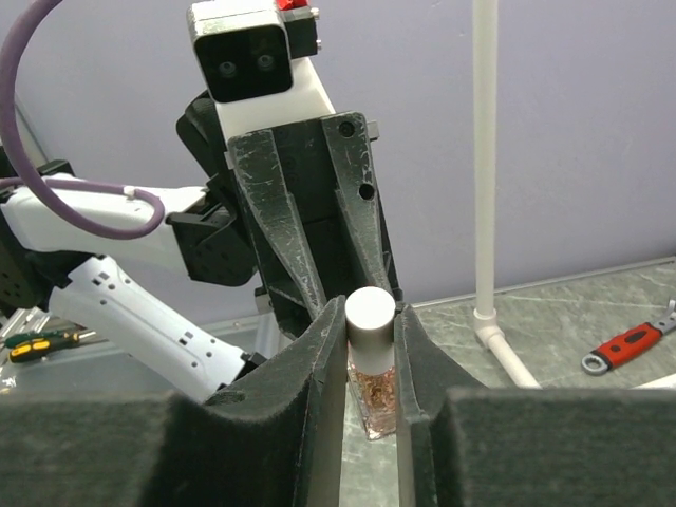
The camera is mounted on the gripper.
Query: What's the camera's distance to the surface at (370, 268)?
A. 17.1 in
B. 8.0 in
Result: B
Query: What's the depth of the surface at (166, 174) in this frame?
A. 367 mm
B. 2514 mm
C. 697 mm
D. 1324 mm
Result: C
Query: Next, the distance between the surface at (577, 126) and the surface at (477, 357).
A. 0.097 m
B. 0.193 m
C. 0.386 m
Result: C
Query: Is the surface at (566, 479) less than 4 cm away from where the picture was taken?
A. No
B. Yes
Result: B
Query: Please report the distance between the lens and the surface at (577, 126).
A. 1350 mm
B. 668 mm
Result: B
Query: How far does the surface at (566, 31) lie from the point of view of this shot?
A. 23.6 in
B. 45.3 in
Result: A
